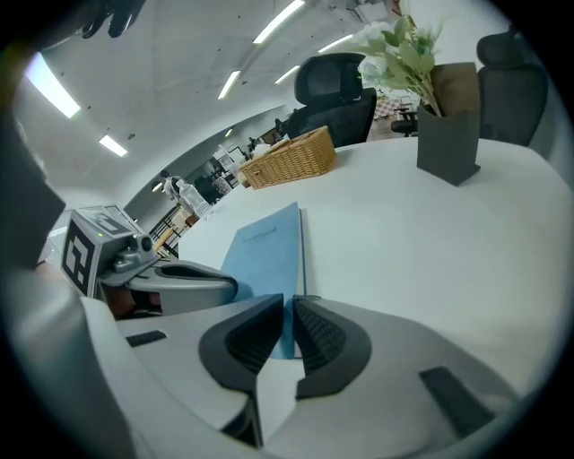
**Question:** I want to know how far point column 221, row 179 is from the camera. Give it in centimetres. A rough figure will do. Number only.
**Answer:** 378

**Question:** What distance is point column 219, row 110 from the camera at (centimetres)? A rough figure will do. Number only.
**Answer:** 335

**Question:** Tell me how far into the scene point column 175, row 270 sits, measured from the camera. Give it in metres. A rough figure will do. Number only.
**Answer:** 0.12

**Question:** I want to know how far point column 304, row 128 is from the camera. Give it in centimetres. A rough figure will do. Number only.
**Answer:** 40

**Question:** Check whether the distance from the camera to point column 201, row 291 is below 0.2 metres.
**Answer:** yes

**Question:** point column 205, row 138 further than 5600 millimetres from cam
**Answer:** no

